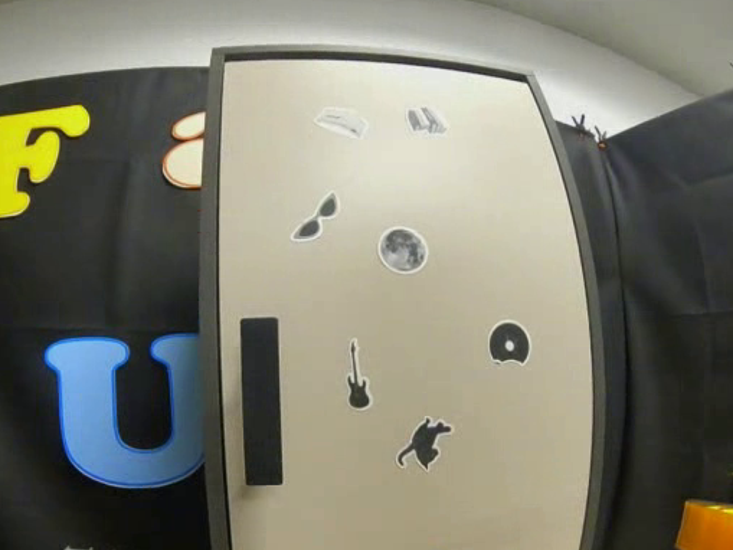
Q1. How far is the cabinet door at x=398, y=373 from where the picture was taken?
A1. 36.9 centimetres

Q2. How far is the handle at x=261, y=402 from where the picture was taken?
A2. 31.7 centimetres

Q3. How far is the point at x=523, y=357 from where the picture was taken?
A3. 40.2 centimetres

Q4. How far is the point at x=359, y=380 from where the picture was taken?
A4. 36.1 centimetres

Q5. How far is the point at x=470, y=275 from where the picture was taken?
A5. 40.9 centimetres

